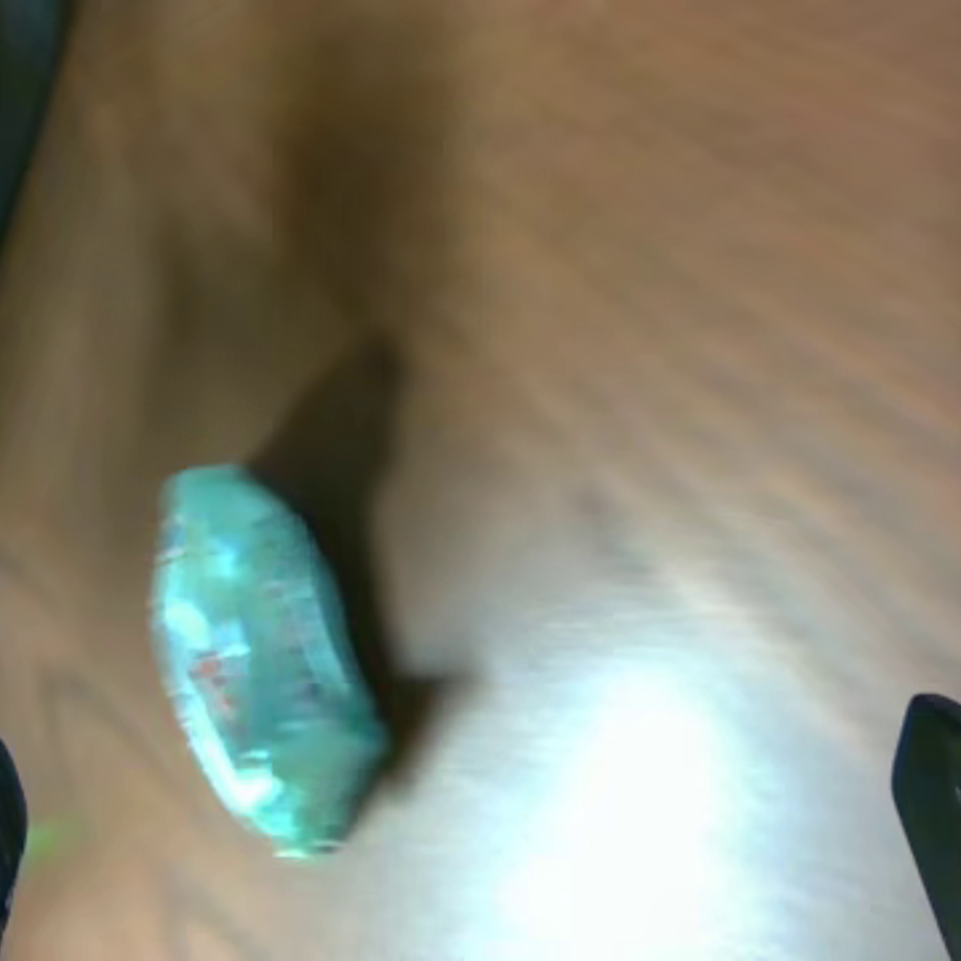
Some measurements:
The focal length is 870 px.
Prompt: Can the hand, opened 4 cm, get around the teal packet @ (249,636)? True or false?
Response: False

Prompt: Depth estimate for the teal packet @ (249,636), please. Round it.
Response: 24 cm

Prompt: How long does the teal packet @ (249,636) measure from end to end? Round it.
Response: 11 cm

